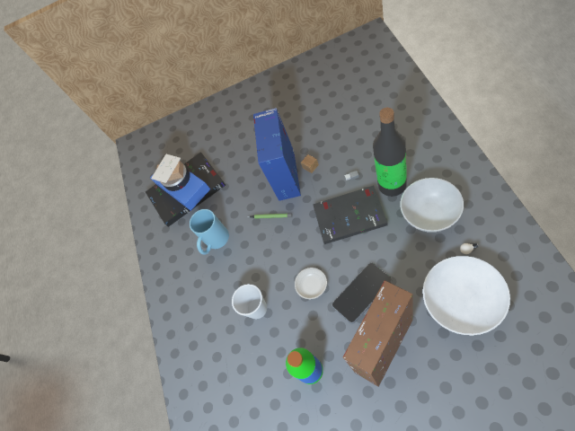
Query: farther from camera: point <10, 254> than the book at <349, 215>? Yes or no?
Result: yes
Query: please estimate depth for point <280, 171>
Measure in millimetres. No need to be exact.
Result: 1147
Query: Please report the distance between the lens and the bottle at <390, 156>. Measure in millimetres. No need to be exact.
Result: 1033
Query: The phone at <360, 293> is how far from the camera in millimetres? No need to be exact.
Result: 1090
